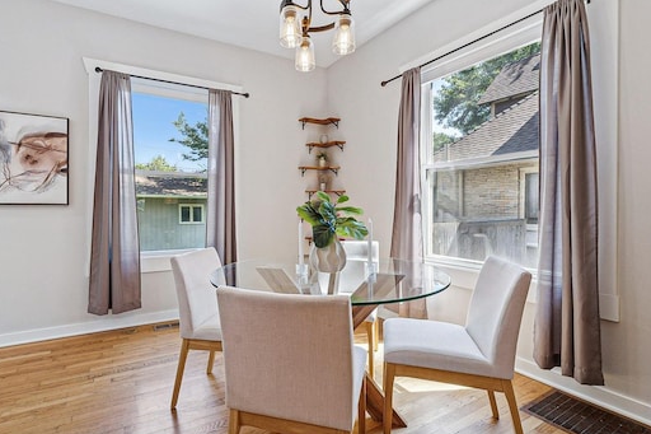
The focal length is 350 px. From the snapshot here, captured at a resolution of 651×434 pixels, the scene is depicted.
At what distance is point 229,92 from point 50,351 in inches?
108

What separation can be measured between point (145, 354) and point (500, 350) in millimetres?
2356

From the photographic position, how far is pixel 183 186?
3.45 metres

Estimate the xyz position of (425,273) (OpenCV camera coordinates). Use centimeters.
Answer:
(56, 32, 208)

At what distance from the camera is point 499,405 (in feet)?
6.79

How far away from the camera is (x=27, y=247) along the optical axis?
2.69 m

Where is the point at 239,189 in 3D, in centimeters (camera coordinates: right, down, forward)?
(-92, -30, 369)

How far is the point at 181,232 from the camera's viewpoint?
136 inches

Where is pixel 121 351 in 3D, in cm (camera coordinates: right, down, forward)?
(-156, 102, 259)

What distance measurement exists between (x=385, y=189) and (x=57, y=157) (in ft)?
9.55

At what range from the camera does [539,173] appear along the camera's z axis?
2.21 metres

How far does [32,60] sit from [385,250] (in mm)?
3464

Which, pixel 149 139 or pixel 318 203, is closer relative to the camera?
pixel 318 203

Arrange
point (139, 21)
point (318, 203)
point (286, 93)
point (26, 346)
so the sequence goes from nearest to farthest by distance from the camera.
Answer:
point (318, 203) → point (26, 346) → point (139, 21) → point (286, 93)

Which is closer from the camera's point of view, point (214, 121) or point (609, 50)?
point (609, 50)

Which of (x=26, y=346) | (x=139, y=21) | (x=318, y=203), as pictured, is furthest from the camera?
(x=139, y=21)

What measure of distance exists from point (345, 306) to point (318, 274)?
89 centimetres

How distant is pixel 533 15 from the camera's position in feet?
7.43

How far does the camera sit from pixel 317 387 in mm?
1205

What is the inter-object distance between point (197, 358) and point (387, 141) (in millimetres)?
2485

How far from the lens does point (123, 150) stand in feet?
9.69

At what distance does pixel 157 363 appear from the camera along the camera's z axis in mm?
2429

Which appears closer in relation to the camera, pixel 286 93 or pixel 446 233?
pixel 446 233
